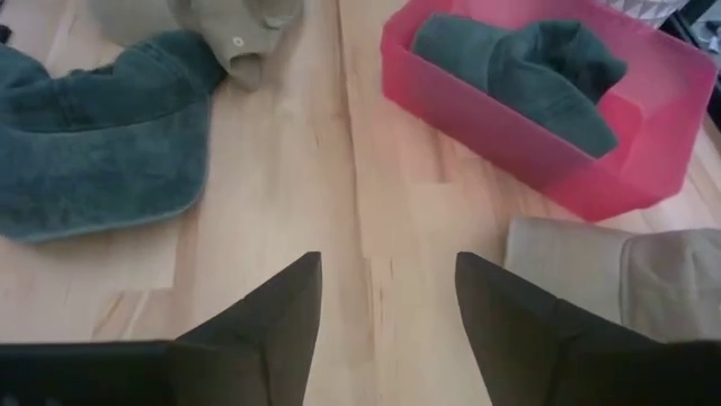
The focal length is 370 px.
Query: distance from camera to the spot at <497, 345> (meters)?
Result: 0.081 m
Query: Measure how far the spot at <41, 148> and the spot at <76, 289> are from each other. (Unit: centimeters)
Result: 10.0 cm
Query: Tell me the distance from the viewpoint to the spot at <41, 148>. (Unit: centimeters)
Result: 24.8 cm
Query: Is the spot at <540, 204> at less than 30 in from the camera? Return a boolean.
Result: true
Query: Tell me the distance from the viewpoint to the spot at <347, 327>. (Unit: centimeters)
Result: 25.4 cm
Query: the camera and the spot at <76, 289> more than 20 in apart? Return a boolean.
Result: false
